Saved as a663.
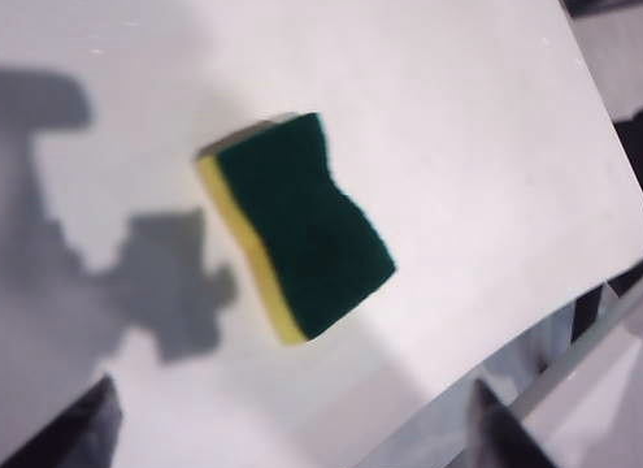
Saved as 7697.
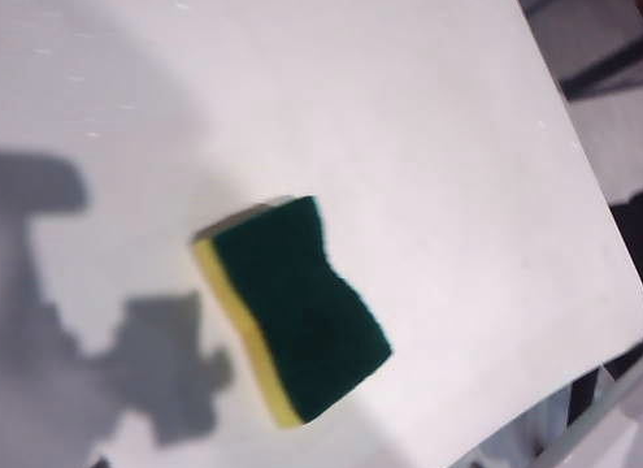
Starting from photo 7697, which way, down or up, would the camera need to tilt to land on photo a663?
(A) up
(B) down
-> B
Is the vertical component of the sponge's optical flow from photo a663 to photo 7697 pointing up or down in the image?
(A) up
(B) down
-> B
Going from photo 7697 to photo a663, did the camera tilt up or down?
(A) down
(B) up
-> A
